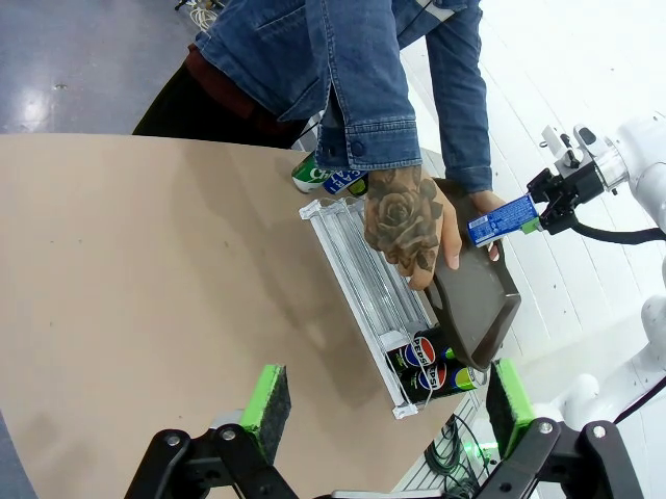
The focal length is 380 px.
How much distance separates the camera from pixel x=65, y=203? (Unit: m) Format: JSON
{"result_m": 0.330}
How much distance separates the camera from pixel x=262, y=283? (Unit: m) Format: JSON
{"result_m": 0.494}
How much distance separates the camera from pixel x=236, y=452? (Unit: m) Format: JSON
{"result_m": 0.088}
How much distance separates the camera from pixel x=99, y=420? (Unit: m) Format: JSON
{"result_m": 0.275}
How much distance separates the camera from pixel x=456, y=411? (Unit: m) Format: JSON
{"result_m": 0.960}
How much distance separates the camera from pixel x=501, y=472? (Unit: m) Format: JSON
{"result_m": 0.077}
